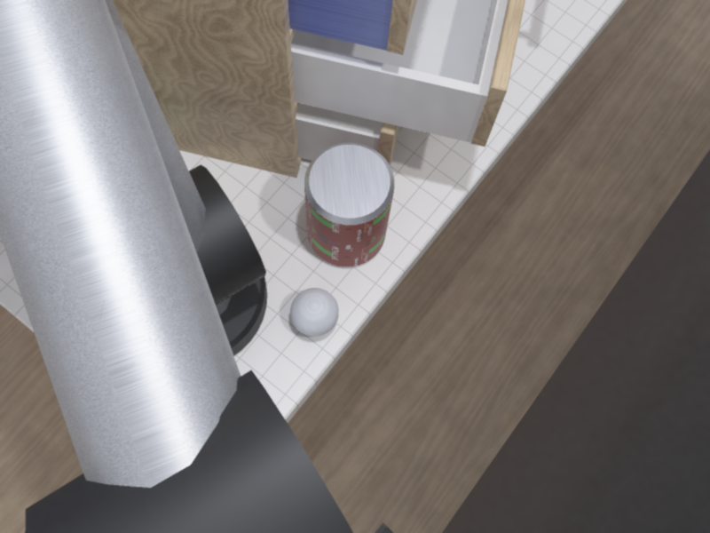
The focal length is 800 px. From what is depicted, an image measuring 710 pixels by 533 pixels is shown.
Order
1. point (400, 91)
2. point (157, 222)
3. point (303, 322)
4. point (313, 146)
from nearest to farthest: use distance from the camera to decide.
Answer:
point (157, 222) → point (400, 91) → point (303, 322) → point (313, 146)

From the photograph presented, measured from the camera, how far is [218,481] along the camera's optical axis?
0.312m

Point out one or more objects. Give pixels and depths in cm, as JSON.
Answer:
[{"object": "ball", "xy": [314, 312], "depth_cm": 68.1}, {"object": "can", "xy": [348, 203], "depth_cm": 64.2}]

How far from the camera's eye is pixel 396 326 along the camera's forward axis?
5.491 feet

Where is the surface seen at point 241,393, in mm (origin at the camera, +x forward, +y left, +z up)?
(339, 48, -54)

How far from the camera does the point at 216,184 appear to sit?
58.7 centimetres

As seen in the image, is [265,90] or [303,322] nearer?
[265,90]

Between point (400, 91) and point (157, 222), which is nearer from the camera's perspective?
point (157, 222)

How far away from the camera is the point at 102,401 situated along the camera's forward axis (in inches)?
12.57

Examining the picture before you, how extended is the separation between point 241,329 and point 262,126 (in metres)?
0.175

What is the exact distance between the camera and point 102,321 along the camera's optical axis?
1.048 feet

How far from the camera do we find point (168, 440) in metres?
0.318

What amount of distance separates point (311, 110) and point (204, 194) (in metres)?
0.230

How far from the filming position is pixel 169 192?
35.7 cm

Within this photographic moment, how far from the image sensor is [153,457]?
31.7 cm

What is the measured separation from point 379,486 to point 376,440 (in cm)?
8.9

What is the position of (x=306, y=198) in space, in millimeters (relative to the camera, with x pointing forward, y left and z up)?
(652, 40, 55)

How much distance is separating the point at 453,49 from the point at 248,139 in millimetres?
198
